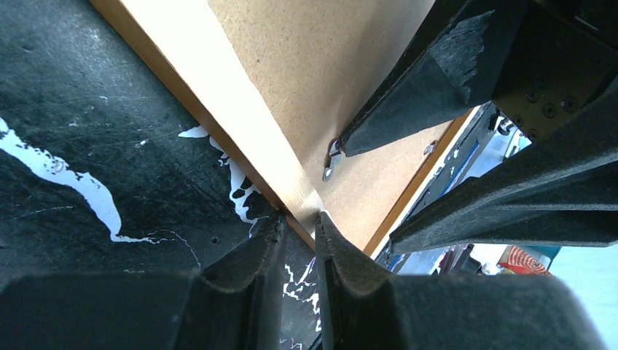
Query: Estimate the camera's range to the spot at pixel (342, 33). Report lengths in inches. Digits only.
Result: 4.6
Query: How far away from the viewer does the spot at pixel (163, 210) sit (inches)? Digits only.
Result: 4.1
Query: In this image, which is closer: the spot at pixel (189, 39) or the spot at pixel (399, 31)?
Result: spot at pixel (189, 39)
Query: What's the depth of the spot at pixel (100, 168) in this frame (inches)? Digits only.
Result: 3.3
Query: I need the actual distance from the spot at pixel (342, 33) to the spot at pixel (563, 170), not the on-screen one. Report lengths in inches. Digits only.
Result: 3.3
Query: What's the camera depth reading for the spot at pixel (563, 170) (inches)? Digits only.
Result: 3.2
